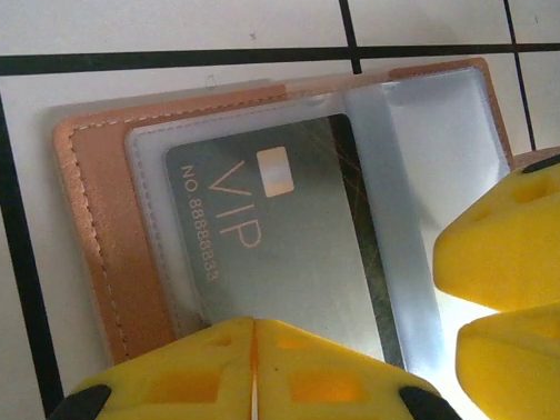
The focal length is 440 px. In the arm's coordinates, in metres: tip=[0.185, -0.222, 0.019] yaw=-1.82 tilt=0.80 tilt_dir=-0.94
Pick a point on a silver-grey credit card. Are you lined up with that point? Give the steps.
Silver-grey credit card: at (272, 206)
Spot straight below the gripper: (226, 330)
Error right in the image ≈ 0.008 m
Error up in the image ≈ 0.029 m
Image right, in the arm's axes = (cos(yaw), sin(yaw)) = (cos(-1.82), sin(-1.82)) = (-0.247, -0.969)
Image up, in the arm's axes = (-sin(yaw), cos(yaw)) = (0.969, -0.247)
Move = error right × image right + error up × image up = 0.008 × (-0.247, -0.969) + 0.029 × (0.969, -0.247) = (0.026, -0.015) m
Goal = tip + move = (0.185, -0.222) + (0.026, -0.015) = (0.211, -0.237) m
Length of the move = √(0.026² + (-0.015)²) = 0.030 m
Lined up (within 0.02 m)? 0.030 ≥ 0.02, so no
